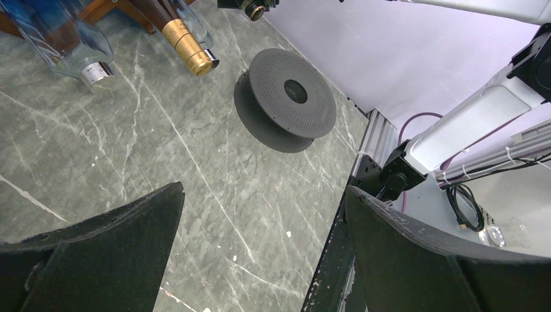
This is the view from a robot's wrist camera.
Compared with the jaws, the bottle at (69, 42) is off to the left.
The along-axis distance from the fingertips to the bottle at (69, 42) works out to 210 millimetres.
